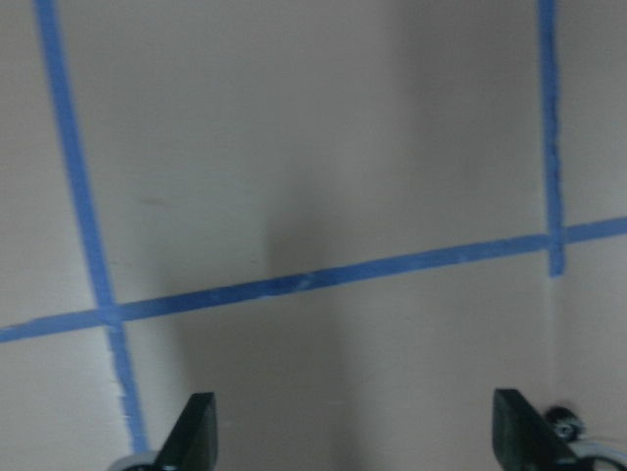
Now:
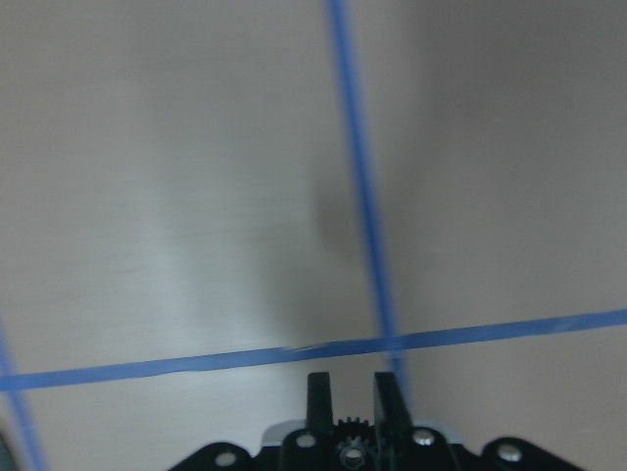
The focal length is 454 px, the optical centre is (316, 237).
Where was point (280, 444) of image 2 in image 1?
on the gripper
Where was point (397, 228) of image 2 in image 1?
[110, 181]
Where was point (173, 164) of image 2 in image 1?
out of view
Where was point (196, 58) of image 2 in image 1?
out of view
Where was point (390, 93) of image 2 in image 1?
[80, 28]
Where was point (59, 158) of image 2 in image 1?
out of view
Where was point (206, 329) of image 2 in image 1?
out of view
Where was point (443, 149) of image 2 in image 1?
[149, 89]
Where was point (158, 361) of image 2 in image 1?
out of view
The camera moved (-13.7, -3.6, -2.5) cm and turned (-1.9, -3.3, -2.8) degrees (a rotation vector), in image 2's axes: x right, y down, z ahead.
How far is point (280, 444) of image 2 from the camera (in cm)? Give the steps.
In image 1: it moves with the camera, so can't triangulate
Estimated depth ≈ 11.6 cm
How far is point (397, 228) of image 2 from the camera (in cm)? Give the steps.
In image 1: (110, 181)
Lens distortion: small
With the camera's turn undone = (110, 181) rotated by (1.9, 3.3, 2.8) degrees = (143, 158)
Parallax in x = 143 - 397 = -254 px
Pixels from centre = 143 - 316 = -173 px
Depth = (focal length * move right - pixels from centre * move ahead) / parallax = (454 * (-13.7) - (-173) * (-2.5)) / (-254) = (-6219.8 - 432.5) / (-254) = -6652.3 / (-254) = 26.2 cm
